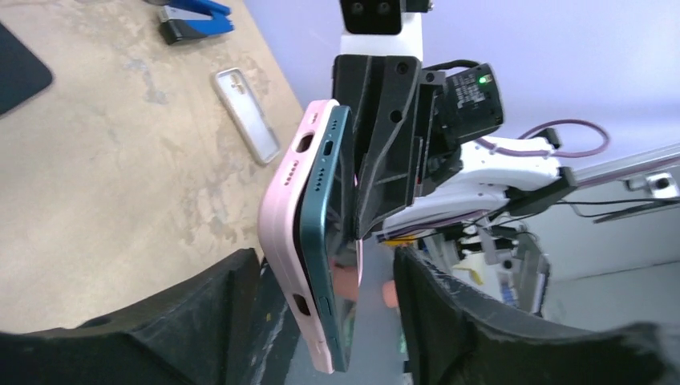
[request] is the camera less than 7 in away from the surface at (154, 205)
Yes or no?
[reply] No.
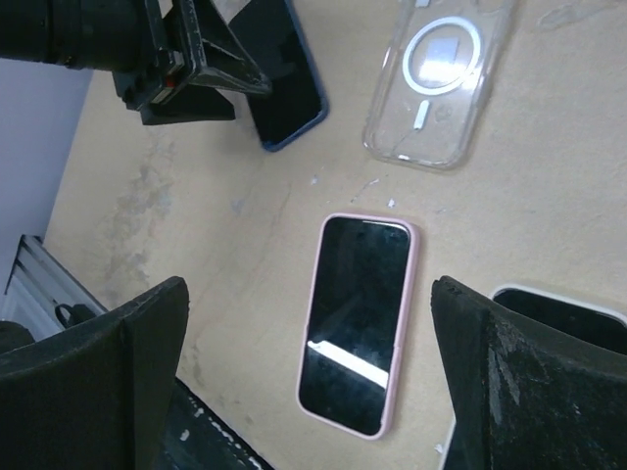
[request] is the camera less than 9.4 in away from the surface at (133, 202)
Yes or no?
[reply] No.
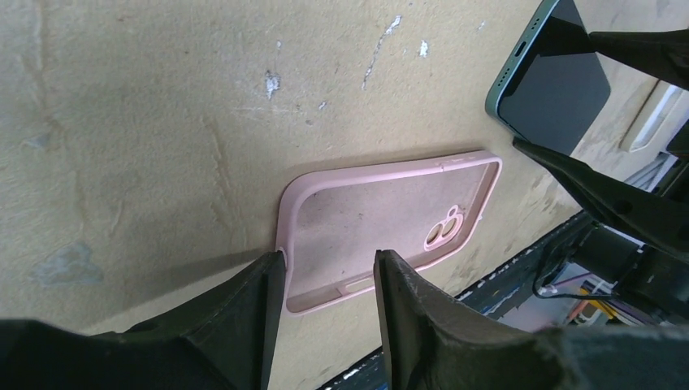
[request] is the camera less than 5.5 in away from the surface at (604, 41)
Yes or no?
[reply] No.
